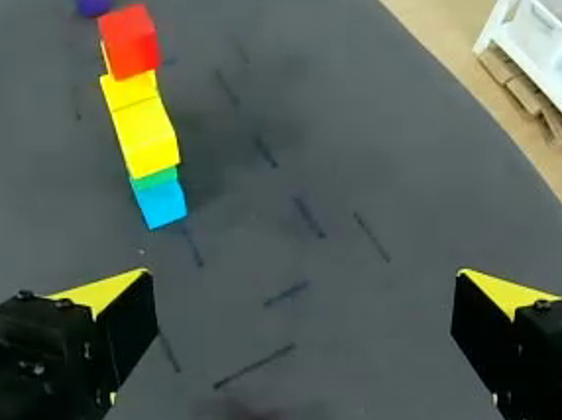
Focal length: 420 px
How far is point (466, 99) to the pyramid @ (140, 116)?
~30.7 cm.
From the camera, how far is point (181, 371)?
~24.8 cm.
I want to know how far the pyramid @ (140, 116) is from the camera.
~22.3 cm.
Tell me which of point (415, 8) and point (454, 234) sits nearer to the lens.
Point (454, 234).
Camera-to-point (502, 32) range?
~134.1 cm.
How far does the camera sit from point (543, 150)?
~128.8 cm.
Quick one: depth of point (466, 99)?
~37.0 cm.
